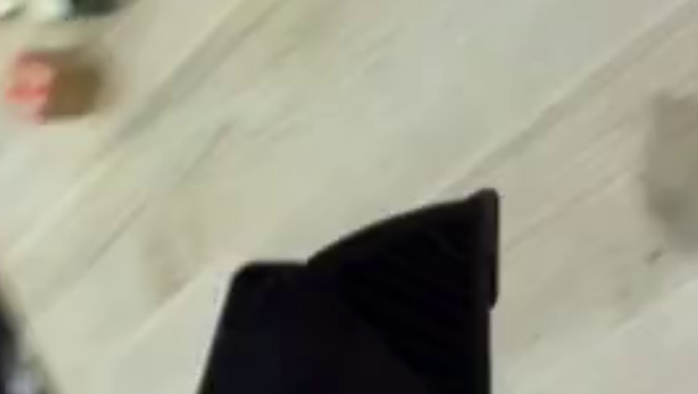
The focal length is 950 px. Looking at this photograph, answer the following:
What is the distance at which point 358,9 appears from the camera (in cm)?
44.5

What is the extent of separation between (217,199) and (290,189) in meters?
0.05

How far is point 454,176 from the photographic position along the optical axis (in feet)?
1.40

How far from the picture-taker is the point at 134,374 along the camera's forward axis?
567 mm

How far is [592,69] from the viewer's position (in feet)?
1.25

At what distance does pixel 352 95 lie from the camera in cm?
45.4

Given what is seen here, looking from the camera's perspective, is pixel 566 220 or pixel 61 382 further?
pixel 61 382

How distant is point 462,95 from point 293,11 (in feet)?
0.34

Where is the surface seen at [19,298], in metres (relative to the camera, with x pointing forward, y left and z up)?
(0.619, 0.197, -0.061)

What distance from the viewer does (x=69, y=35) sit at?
564 millimetres

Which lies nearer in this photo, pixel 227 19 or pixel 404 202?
pixel 404 202

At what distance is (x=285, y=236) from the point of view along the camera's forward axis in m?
0.49

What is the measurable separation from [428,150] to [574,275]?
88 mm

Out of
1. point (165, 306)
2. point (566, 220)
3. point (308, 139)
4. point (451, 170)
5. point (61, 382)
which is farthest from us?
point (61, 382)

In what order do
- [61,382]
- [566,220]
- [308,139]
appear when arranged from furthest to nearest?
[61,382], [308,139], [566,220]

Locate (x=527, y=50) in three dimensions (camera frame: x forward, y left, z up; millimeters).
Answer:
(396, -76, 62)

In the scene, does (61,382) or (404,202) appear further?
(61,382)

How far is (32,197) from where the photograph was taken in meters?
0.60

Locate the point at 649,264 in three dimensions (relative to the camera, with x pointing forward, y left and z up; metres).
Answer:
(0.377, -0.123, -0.028)

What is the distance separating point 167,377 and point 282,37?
20.4cm

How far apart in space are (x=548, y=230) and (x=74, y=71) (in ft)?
0.95

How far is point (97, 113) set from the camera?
55.9 cm
